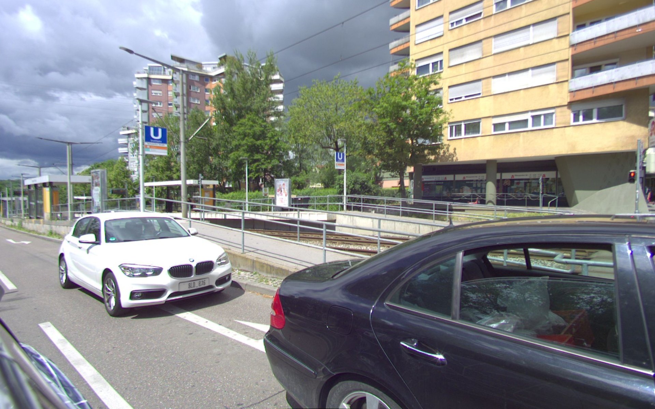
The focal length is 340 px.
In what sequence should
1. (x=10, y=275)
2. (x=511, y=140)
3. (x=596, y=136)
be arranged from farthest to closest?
(x=511, y=140) > (x=596, y=136) > (x=10, y=275)

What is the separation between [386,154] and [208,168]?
36.1 m

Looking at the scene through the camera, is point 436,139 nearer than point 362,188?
Yes

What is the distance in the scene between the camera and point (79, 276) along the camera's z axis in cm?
567

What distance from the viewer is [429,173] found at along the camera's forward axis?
3109cm

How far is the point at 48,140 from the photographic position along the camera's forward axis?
39344 millimetres

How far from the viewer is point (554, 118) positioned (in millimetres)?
21766

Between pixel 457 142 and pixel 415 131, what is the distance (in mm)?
4275

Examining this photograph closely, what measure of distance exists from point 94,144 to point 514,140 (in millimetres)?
46219

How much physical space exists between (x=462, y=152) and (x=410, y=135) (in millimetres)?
5016

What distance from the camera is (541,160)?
1008 inches

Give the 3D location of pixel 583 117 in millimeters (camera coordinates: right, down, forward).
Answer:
(15817, -5050, 20638)

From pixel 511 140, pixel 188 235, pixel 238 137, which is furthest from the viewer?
pixel 238 137

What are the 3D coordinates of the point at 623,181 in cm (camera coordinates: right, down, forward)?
(1791, -128, 2025)

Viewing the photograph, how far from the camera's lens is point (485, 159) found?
2482 centimetres

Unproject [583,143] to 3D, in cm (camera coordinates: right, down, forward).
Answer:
(1583, -355, 2064)

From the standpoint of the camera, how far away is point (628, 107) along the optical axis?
19167 mm

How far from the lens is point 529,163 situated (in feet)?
86.3

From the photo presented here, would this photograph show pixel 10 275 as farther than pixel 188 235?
Yes

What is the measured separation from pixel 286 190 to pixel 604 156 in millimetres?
19966

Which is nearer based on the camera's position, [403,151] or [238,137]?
[403,151]

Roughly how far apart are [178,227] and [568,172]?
81.4ft

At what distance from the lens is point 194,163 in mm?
53459
